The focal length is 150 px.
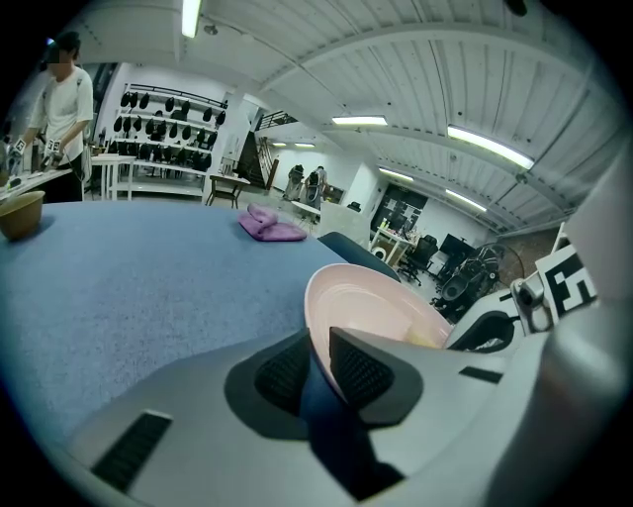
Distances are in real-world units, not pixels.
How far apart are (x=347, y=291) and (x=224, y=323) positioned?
0.534 feet

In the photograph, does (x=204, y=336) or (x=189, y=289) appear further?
(x=189, y=289)

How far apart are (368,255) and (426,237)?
3702 mm

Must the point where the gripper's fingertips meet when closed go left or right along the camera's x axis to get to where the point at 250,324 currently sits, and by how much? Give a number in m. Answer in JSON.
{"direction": "left", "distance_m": 0.069}

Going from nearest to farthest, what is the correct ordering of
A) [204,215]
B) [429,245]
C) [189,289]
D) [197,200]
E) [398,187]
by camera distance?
[189,289] → [204,215] → [197,200] → [429,245] → [398,187]

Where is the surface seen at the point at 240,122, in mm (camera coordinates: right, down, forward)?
(-2109, -3710, 3127)

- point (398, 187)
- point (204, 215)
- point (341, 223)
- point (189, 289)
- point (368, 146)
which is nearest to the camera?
point (189, 289)

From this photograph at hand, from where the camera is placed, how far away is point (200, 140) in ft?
6.203

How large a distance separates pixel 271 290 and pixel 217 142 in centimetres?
340.5

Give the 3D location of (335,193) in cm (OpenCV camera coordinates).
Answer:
(61.2, -184.8, 436.6)

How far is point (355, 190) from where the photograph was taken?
4137mm

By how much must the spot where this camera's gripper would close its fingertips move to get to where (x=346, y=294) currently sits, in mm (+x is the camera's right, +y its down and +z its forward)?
(37, 5, 99)

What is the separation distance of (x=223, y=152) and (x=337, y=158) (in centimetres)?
319.6

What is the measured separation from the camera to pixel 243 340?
0.360ft

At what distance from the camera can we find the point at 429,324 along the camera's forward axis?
7.54 inches

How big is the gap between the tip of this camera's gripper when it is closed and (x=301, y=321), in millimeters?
54

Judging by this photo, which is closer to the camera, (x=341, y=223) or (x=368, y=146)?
(x=341, y=223)

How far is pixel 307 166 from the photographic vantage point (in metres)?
4.500

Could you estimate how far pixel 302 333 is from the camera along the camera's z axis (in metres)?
0.097

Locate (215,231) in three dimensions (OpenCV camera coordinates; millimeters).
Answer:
(-188, -42, 247)

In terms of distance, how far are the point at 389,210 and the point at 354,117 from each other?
11.082ft

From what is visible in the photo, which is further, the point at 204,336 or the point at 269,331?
the point at 269,331

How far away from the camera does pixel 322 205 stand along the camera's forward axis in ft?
2.298

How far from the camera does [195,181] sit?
2.472 m

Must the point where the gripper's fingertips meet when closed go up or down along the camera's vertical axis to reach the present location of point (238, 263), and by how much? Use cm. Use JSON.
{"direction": "up", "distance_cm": 3.9}

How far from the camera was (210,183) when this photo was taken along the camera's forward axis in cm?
239.2

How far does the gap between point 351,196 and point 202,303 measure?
4.561 m
